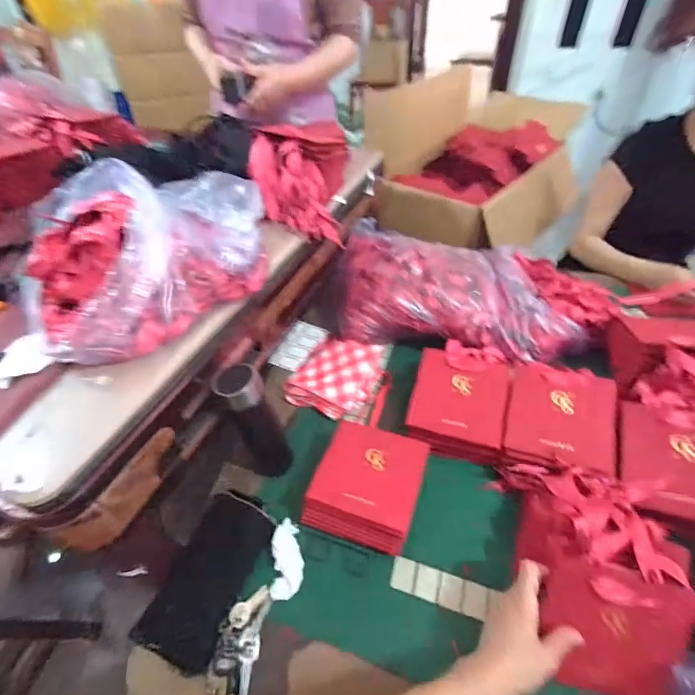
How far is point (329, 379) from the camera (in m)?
0.707
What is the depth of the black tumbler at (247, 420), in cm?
59.4
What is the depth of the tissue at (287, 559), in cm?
53.7
